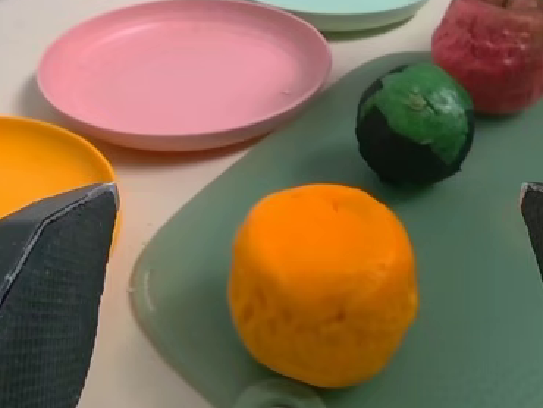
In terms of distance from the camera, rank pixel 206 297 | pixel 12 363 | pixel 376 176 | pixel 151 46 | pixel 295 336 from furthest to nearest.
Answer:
pixel 151 46 → pixel 376 176 → pixel 206 297 → pixel 295 336 → pixel 12 363

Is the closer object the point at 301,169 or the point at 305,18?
the point at 301,169

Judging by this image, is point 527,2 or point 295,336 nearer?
point 295,336

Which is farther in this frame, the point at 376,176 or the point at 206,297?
the point at 376,176

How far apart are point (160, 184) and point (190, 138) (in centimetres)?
2.9

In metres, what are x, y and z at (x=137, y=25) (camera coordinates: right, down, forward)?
(-0.104, -0.139, 0.438)

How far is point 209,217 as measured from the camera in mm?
290

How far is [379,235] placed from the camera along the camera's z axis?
199mm

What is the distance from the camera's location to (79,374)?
0.086m

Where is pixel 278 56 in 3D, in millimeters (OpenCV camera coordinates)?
(5, -106, 407)

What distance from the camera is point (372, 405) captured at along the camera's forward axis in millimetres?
214

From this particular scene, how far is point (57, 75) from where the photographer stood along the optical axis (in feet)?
1.243

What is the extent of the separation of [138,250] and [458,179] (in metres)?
0.169

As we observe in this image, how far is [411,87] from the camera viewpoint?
267 millimetres

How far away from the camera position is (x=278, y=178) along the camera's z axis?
312 millimetres

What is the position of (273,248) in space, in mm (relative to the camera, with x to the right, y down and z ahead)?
(1, 15, 197)

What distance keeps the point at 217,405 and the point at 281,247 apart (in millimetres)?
66

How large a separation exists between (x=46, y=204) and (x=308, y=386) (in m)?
0.156

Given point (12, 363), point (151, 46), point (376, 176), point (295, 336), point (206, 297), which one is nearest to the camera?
point (12, 363)

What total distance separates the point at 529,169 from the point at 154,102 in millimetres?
226

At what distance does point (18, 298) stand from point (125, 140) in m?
0.257

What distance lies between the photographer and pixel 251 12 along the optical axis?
16.98 inches

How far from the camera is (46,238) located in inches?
2.94
